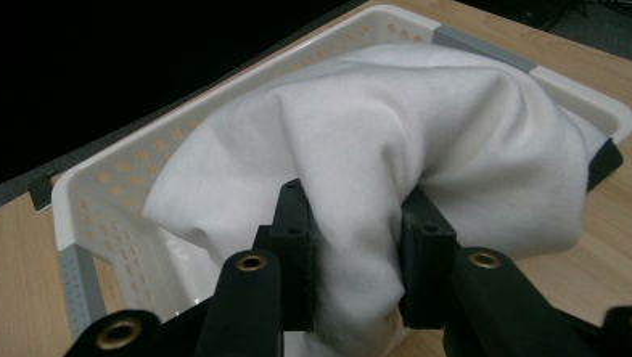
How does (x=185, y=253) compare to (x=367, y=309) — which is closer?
(x=367, y=309)

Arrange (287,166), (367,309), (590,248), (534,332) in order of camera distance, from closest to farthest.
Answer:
1. (534,332)
2. (367,309)
3. (287,166)
4. (590,248)

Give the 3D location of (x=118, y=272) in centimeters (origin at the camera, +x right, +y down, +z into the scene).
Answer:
(-12.5, 6.0, 22.0)

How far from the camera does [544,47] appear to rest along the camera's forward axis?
35.6 cm

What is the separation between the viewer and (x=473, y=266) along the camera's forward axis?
0.064 m

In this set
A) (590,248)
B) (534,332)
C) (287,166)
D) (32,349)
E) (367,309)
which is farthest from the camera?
(32,349)

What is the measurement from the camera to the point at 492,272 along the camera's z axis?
0.204 ft

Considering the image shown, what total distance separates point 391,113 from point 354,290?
0.040 metres

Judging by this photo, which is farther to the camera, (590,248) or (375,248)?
(590,248)

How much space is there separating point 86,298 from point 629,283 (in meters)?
0.309

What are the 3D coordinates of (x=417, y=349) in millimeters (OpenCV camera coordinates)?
(61, 103, 209)

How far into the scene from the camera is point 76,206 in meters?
0.224

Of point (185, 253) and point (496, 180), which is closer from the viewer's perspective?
point (496, 180)

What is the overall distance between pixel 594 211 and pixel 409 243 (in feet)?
0.794

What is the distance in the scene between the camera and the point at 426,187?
9.4 centimetres

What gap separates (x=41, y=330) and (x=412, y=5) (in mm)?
507

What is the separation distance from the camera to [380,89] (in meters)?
0.080

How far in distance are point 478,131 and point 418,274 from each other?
0.039 meters

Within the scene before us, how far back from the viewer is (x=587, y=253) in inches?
8.90

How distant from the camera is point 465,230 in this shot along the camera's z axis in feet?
0.318

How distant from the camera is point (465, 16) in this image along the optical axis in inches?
16.24

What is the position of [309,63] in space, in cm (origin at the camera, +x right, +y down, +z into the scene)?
(-0.5, -9.5, 29.0)
